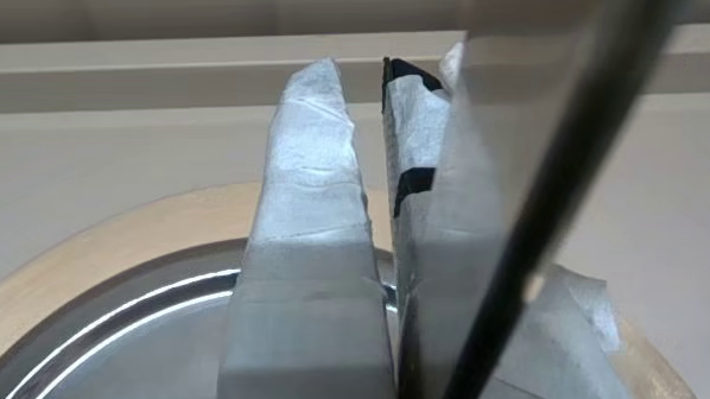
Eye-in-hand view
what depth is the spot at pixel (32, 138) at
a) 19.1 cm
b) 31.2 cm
b
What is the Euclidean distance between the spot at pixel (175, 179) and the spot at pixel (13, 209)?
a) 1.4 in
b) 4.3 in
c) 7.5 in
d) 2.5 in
d
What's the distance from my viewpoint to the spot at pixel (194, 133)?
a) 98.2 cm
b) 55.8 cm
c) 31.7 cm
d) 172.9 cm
c
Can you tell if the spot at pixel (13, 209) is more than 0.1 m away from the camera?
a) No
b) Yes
b
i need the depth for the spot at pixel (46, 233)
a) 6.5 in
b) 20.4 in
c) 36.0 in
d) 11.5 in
d
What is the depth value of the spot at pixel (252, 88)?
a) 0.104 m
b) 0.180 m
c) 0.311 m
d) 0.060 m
c
